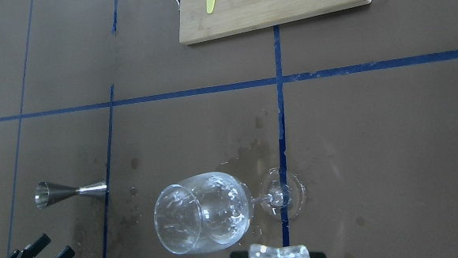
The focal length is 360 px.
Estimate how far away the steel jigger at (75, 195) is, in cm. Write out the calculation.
True span ≈ 12.3 cm
Edge pixels: (35, 195), (104, 195)
Apparent span = 104 − 35 = 69 px
Distance from the camera = focal length × true span ÷ apparent span = 360 × 12.3 ÷ 69 = 64.2 cm
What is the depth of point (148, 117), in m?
0.681
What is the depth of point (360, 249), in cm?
43.2
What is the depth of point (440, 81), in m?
0.409
